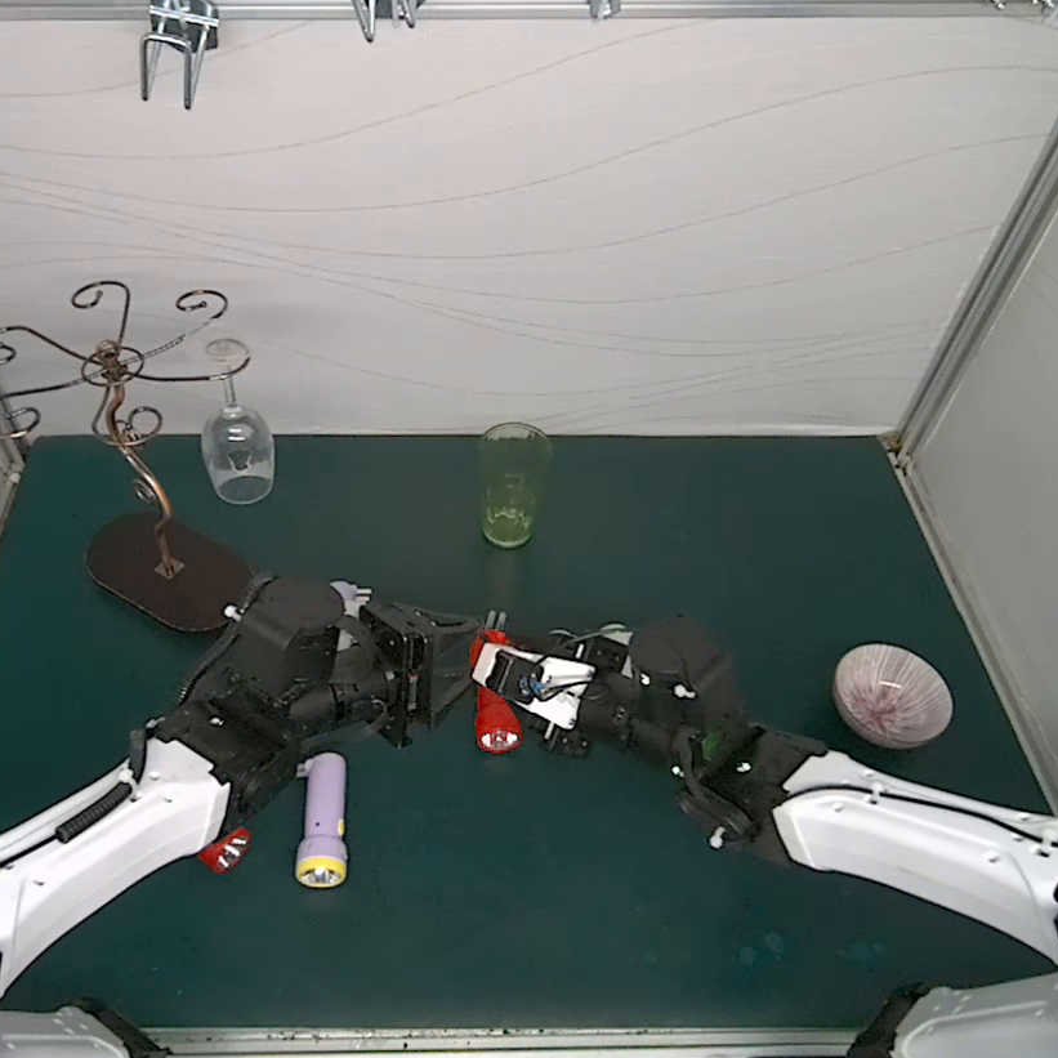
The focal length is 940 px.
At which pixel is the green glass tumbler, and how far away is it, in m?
(517, 455), 1.069 m
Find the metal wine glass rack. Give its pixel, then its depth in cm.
(177, 574), 108.6 cm
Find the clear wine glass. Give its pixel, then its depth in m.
(241, 450), 0.914 m
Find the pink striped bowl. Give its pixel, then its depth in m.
(894, 696), 0.984 m
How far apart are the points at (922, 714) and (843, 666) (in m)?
0.089
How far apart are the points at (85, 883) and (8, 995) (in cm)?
6.0
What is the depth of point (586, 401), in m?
1.225
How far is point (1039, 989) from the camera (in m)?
0.553
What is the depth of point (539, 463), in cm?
106.1
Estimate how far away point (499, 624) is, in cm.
79.8
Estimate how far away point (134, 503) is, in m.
1.000
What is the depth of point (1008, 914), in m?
0.494
